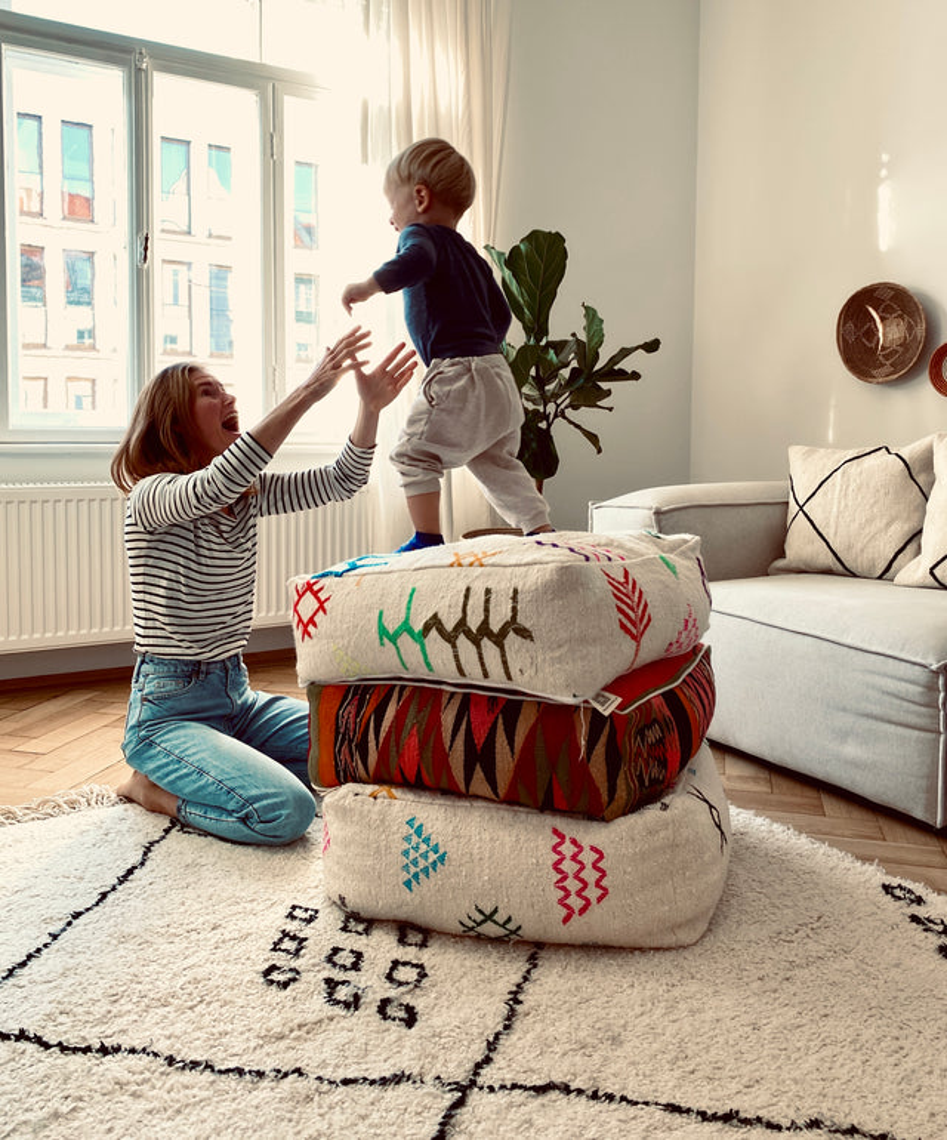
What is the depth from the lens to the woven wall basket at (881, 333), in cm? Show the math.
Edges: (881, 282), (881, 385)
Real span parallel to the image plane ≈ 33.0 cm
Span in the image = 385 − 282 = 103 px
Focal length ≈ 970 px
Distance from the camera = focal length × real span ÷ span in the image = 970 × 33.0 ÷ 103 = 310.8 cm
